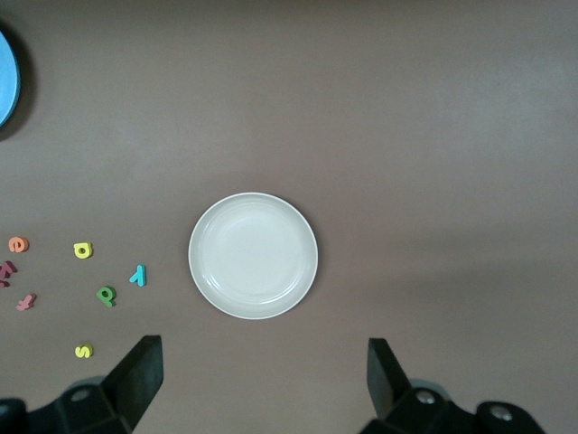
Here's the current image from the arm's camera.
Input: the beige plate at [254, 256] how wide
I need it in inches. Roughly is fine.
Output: 8
